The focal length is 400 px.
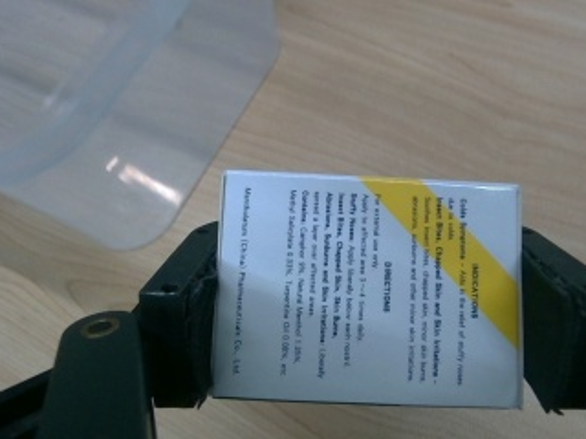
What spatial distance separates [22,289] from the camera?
0.22 metres

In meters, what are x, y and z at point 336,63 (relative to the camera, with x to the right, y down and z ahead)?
(0.028, -0.100, 0.253)

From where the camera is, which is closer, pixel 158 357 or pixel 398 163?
pixel 158 357

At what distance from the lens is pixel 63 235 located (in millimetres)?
228

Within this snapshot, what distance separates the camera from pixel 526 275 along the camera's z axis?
74 mm

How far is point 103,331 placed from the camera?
0.219ft

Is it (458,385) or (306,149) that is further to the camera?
(306,149)

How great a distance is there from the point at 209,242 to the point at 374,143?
0.16 m

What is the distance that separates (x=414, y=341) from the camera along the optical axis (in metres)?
0.07

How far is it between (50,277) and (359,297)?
202 millimetres

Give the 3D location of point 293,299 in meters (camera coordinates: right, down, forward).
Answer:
(0.000, 0.015, 0.076)

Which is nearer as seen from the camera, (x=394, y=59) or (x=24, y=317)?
(x=24, y=317)

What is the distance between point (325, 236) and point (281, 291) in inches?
0.53

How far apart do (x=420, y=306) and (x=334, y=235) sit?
0.84 inches

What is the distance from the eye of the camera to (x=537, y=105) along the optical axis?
0.23 meters

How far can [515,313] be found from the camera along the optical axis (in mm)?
73

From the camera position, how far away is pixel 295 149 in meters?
0.23

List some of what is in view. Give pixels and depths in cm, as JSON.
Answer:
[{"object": "small white box", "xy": [372, 288], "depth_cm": 7.5}]
